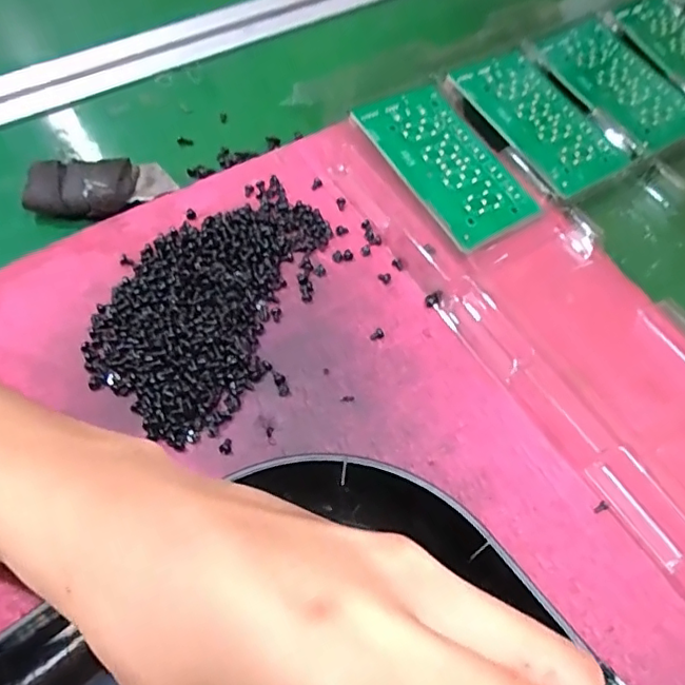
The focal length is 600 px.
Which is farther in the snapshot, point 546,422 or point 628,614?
point 546,422

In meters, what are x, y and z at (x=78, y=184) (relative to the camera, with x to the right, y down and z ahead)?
(-0.133, -0.080, 0.306)

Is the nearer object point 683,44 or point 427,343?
point 427,343

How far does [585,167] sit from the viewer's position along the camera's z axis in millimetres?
336

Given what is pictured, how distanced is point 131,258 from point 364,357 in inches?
4.87

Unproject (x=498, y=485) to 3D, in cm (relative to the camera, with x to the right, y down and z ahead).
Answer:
(6.7, 6.1, 25.4)

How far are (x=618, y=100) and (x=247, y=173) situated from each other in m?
0.231

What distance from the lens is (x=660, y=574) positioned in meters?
0.240

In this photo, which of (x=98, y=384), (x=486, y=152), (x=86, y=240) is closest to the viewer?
(x=98, y=384)

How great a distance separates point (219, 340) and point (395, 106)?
6.69 inches

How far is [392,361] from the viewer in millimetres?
280

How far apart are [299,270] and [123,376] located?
0.318 feet

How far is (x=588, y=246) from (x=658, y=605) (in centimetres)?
17.8

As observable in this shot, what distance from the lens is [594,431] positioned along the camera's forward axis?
26.5 cm

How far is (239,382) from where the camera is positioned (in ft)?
0.877

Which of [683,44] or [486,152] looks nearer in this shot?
[486,152]

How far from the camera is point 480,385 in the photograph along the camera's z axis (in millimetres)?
275

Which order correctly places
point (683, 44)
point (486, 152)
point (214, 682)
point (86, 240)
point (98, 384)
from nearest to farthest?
point (214, 682) → point (98, 384) → point (86, 240) → point (486, 152) → point (683, 44)

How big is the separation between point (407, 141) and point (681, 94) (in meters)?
0.186

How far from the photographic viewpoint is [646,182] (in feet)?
1.120

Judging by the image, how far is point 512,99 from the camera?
353 mm

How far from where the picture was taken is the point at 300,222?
12.23 inches

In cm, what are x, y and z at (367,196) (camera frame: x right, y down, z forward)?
(1.3, -7.8, 32.2)
